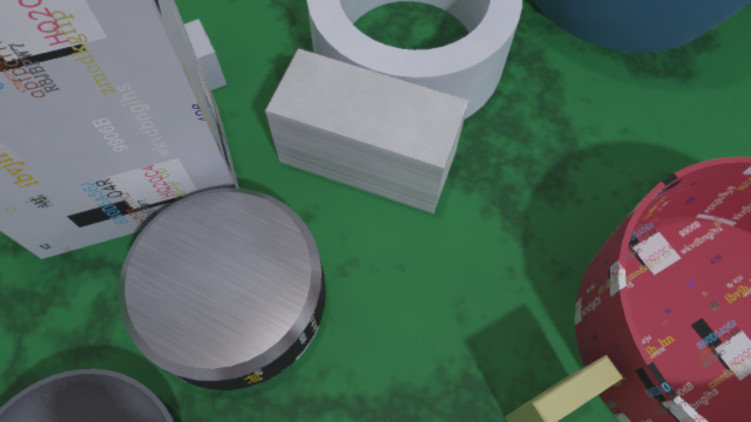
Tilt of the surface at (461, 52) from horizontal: 0 deg
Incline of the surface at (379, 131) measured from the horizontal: 0 deg
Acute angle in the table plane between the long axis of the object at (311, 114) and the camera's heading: 71 deg
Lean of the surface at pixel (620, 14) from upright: 14 deg
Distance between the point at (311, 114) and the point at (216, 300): 9.0 cm
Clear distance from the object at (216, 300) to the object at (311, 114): 3.1 cm
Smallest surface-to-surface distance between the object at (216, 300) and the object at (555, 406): 9.0 cm
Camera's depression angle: 66 deg
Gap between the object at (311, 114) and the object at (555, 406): 9.7 cm
